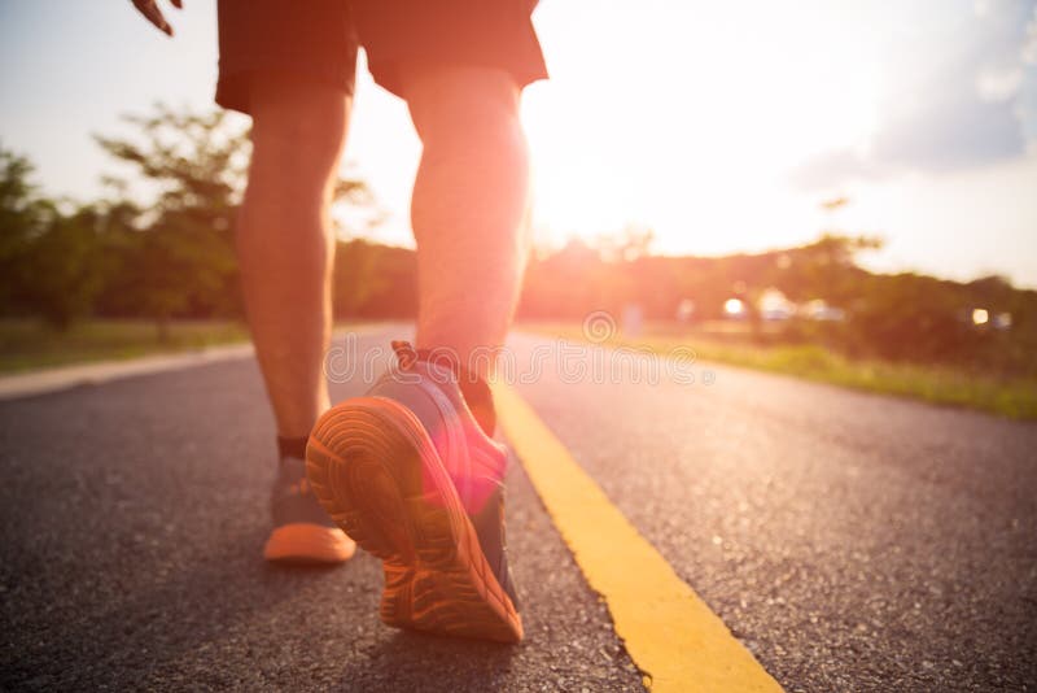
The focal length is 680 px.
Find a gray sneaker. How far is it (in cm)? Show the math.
Pixel: (420, 501)
Edges: (373, 387), (477, 636)
Size in the image = sqrt((477 - 373)^2 + (636 - 387)^2) = 270 px
True size ≈ 23.0 cm
Depth = focal length * true size / size in the image = 680 * 23.0 / 270 = 57.9 cm
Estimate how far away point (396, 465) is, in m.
0.547
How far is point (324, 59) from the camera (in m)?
0.811
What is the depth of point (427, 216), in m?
0.684
